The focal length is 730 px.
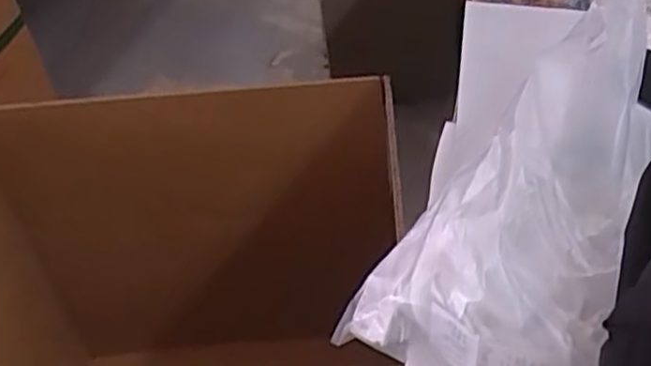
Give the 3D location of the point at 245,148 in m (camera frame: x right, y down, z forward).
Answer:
(-0.111, -0.049, 1.053)

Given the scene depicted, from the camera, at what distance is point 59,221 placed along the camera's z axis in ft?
3.823

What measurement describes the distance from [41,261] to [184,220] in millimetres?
251

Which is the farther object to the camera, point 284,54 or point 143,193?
point 284,54

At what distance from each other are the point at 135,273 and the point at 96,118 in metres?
0.257

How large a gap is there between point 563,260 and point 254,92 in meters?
0.671

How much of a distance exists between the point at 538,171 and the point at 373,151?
58.5 centimetres

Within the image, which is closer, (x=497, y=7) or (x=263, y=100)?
(x=497, y=7)

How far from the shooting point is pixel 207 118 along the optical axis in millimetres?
1060

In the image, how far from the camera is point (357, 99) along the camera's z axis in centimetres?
102.3

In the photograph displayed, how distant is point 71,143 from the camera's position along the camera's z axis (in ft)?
3.605

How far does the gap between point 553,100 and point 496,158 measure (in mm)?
84

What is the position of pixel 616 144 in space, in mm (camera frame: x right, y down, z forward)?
(210, -28, 512)

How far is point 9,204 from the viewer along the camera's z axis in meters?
1.164

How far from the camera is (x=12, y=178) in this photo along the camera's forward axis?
45.03 inches

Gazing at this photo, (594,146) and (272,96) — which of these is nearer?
(594,146)

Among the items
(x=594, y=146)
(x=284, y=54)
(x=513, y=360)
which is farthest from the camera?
(x=284, y=54)

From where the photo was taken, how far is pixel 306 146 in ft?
3.396

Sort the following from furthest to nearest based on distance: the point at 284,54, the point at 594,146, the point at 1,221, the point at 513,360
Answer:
the point at 284,54
the point at 1,221
the point at 594,146
the point at 513,360

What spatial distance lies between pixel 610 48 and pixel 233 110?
0.620 m

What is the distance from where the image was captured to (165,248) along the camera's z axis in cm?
115.7

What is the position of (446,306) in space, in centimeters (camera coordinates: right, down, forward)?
(7.3, 7.4, 44.0)

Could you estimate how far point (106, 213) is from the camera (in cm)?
114.6
